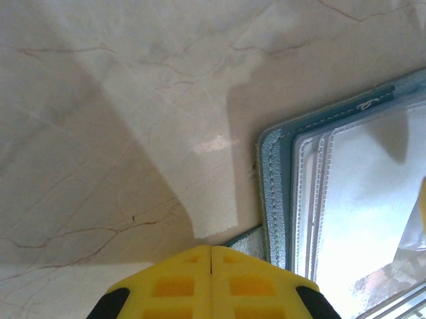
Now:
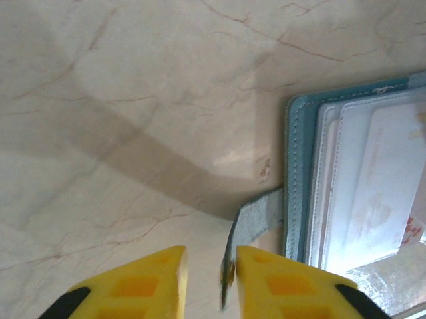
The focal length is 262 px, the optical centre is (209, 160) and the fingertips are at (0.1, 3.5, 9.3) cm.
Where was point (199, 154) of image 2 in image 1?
[173, 139]
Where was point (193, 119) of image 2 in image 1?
[165, 89]
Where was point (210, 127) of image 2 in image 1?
[189, 102]
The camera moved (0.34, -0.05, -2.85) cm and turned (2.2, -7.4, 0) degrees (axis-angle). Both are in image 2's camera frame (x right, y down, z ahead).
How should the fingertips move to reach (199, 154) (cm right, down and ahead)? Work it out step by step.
Same point in image 1: (173, 139)
Lens distortion: small
With the camera's turn undone = (173, 139) rotated by (-2.2, 7.4, 0) degrees = (207, 149)
Parallax in x = 207 - 199 = 8 px, too small to triangulate
Depth ≈ 10.1 cm
Right of the camera = (x - centre x) · depth / focal length = (199 - 209) · 10.1 / 262 = -0.4 cm
Down from the camera = (y - centre y) · depth / focal length = (154 - 160) · 10.1 / 262 = -0.2 cm
From the fingertips = (right, down, depth) - fingertips = (-0.4, -0.2, 10.1) - (0.1, 3.5, 9.3) = (-0.5, -3.7, 0.8) cm
If I closed now, would that point be between the fingertips? no
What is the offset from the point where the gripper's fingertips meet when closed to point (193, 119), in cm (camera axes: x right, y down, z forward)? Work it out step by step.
Same point in image 1: (165, 89)
Lens distortion: small
With the camera's turn undone = (165, 89) rotated by (-2.2, 7.4, 0) degrees = (199, 101)
Parallax in y = 101 - 119 = -18 px
Pixels from centre = 101 - 160 = -59 px
Depth = (focal length · move down - pixels from centre · move ahead) / parallax = (262 · (-0.05) - (-59) · (-2.85)) / (-18) = (-13.1 - 168.15) / (-18) = -181.25 / (-18) = 10.1 cm
Right of the camera = (x - centre x) · depth / focal length = (193 - 209) · 10.1 / 262 = -0.6 cm
Down from the camera = (y - centre y) · depth / focal length = (119 - 160) · 10.1 / 262 = -1.6 cm
From the fingertips = (right, down, depth) - fingertips = (-0.6, -1.6, 10.1) - (0.1, 3.5, 9.3) = (-0.7, -5.1, 0.8) cm
If I closed now, would that point be between the fingertips? no
